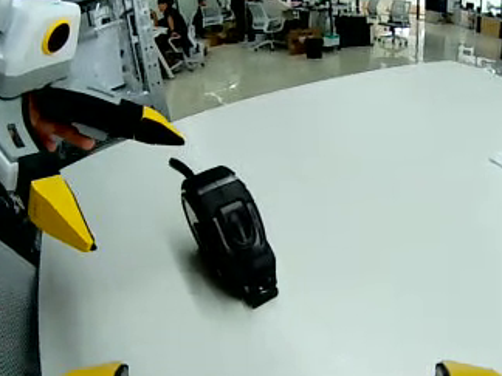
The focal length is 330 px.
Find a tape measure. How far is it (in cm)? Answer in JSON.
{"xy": [228, 232], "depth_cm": 22.9}
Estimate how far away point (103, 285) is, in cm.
27.3
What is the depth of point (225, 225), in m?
0.227
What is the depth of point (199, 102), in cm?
293.1
